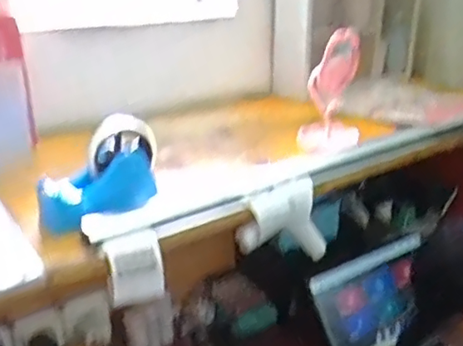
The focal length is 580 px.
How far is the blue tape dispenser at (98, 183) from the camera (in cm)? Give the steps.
Edges: (44, 231), (152, 130)
Real size ≈ 17.9 cm
Apparent size = √((152 − 44)² + (231 − 130)²) = 148 px
Distance = focal length × real size ÷ apparent size = 580 × 17.9 ÷ 148 = 70.1 cm
